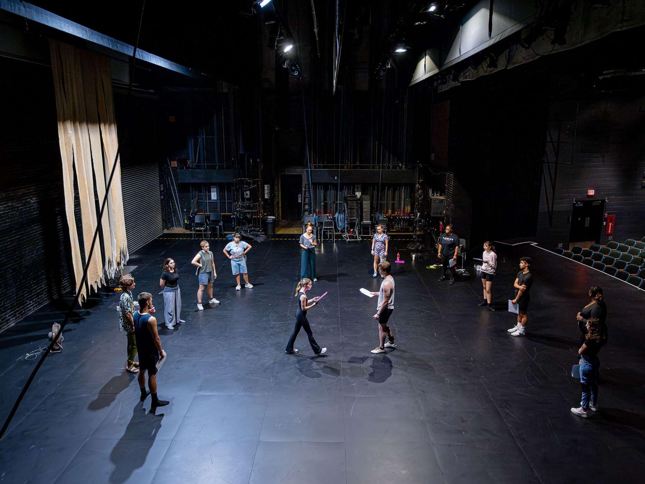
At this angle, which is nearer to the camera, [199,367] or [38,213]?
[199,367]

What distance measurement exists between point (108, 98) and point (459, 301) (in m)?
9.98

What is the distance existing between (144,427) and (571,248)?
15212mm

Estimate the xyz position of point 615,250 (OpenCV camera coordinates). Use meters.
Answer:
(8.70, 0.26, 12.70)

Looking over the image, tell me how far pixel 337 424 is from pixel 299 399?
31.0 inches

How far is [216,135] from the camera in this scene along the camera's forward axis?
18300 millimetres

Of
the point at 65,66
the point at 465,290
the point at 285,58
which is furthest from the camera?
the point at 285,58

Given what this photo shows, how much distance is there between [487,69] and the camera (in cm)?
1074

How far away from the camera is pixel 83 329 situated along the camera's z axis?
8971 mm

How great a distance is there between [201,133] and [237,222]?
4.38 m

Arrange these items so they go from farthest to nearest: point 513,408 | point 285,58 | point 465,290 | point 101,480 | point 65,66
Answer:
1. point 285,58
2. point 465,290
3. point 65,66
4. point 513,408
5. point 101,480

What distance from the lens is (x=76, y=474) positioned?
17.0 ft

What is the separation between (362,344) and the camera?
8.34m

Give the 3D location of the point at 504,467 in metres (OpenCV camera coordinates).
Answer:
(2.24, 2.79, 5.32)

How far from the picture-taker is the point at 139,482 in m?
5.08

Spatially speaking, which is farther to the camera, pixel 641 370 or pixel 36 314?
pixel 36 314

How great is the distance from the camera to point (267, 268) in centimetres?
1306

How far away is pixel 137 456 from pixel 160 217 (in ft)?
44.7

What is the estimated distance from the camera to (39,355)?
26.1 feet

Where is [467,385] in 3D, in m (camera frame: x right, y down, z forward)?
(2.38, 2.34, 7.02)

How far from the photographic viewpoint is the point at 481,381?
281 inches

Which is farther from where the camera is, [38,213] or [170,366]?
[38,213]

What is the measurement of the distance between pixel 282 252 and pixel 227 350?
716 centimetres
